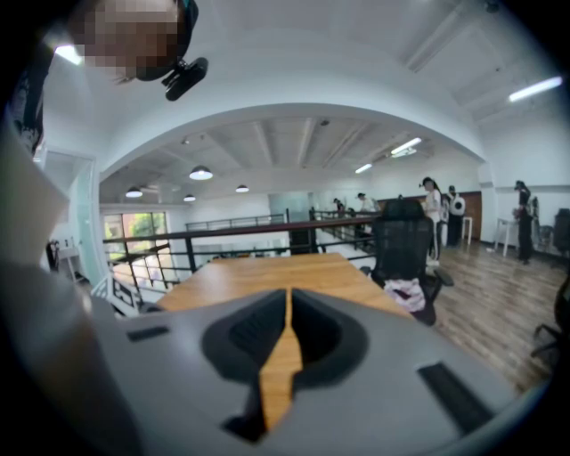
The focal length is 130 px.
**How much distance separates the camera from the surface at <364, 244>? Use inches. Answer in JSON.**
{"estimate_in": 118.4}

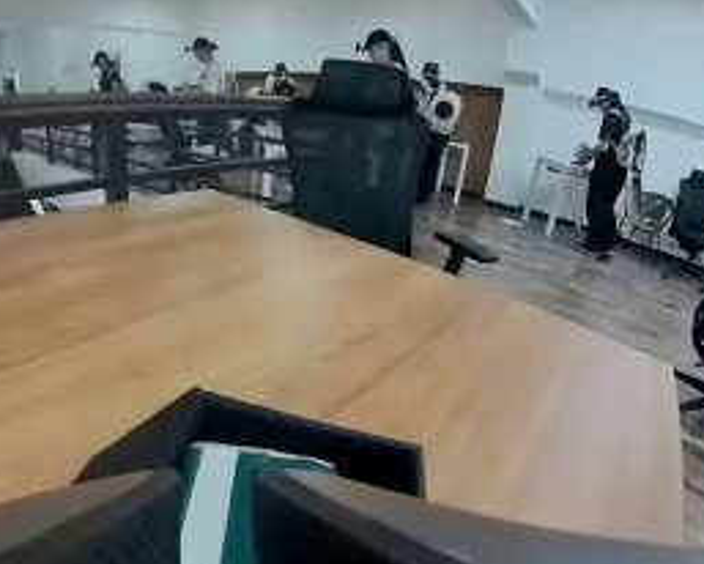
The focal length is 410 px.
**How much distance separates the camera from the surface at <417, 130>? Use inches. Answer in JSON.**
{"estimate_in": 54.4}

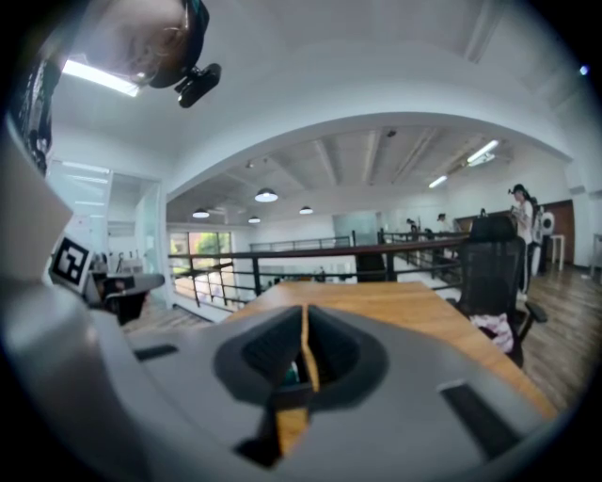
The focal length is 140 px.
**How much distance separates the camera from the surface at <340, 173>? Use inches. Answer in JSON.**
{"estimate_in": 215.7}

